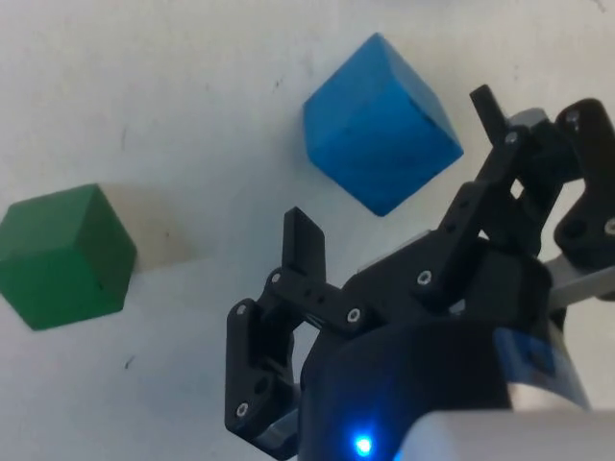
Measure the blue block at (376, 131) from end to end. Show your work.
Actual span ≈ 6.7 cm
Opposite edges: (328, 78), (424, 183)
Span in pixels = sqrt((424 - 328)^2 + (183 - 78)^2) = 142 px
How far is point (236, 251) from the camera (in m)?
0.342
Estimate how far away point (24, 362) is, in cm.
39.2
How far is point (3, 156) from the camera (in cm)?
29.5
